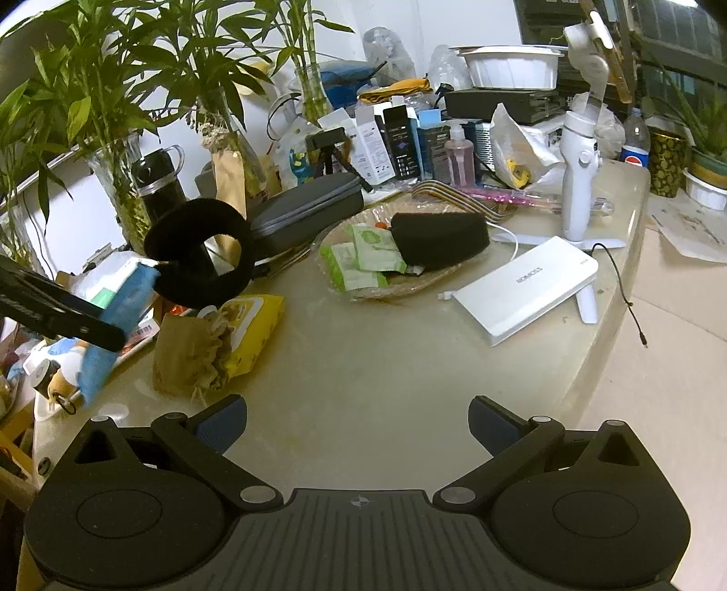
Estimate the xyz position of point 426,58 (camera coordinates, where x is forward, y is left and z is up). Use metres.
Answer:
(1.115, -0.281, 1.082)

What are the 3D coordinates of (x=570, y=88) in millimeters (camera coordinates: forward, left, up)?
(786, -709, 762)

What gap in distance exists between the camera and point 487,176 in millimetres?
579

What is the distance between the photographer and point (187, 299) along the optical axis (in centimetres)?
38.8

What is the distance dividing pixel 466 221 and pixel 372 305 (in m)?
0.15

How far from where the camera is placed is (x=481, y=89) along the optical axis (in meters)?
0.61

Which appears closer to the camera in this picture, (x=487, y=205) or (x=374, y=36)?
(x=487, y=205)

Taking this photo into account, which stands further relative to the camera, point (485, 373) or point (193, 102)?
point (193, 102)

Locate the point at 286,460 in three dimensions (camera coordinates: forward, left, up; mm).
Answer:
(268, 62, -123)

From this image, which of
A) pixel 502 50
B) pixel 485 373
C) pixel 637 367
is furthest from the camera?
pixel 637 367

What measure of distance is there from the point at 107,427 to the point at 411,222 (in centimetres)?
39.6

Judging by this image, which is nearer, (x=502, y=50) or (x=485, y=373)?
(x=485, y=373)

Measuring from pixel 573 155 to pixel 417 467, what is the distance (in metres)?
0.35

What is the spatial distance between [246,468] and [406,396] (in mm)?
157

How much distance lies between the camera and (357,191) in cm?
53.7

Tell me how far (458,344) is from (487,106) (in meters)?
0.55

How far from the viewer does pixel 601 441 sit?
0.220 ft

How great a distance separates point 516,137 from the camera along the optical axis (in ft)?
1.54

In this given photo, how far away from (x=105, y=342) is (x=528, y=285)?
0.39 metres

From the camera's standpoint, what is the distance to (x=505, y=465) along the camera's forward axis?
65 millimetres

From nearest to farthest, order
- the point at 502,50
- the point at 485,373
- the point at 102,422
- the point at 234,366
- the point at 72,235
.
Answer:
the point at 102,422 → the point at 485,373 → the point at 234,366 → the point at 502,50 → the point at 72,235

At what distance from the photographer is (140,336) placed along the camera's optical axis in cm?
43.7

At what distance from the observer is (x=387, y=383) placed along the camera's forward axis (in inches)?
12.26
